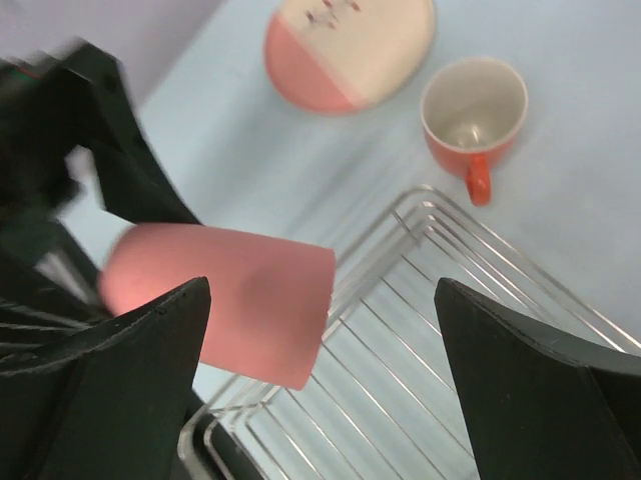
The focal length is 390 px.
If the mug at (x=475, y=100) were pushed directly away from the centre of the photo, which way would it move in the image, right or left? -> right
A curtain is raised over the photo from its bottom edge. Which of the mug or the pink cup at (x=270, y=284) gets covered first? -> the pink cup
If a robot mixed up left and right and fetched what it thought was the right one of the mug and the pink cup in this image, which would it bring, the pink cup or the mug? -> the pink cup
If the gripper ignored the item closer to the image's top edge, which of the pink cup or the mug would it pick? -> the pink cup
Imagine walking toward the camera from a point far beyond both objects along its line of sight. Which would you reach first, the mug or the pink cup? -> the mug
